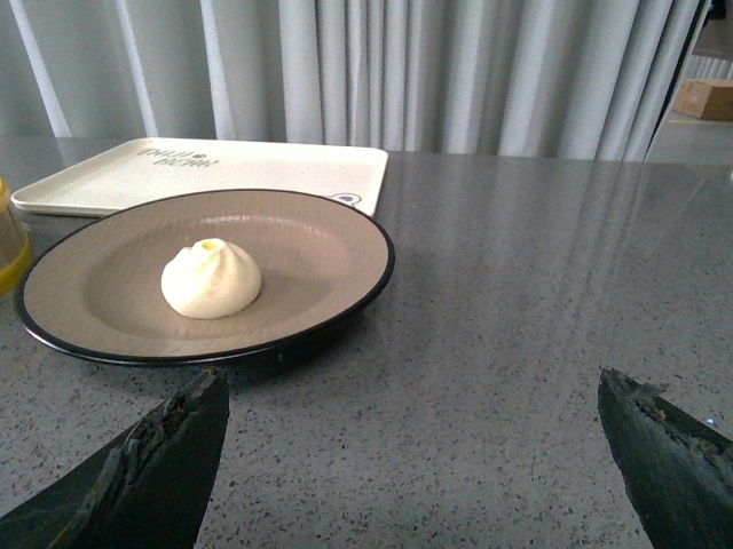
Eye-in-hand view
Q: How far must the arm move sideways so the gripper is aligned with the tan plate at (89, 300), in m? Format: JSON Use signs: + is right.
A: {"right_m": -0.169}
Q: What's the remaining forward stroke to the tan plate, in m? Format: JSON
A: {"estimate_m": 0.145}
